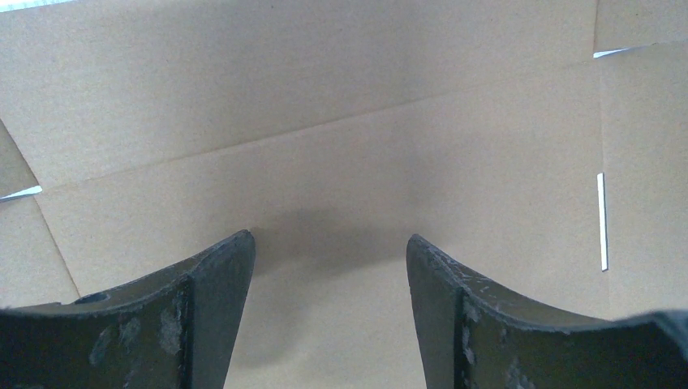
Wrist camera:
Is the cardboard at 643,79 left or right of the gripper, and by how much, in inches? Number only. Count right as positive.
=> 6.1
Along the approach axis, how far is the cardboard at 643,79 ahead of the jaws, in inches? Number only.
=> 3.0
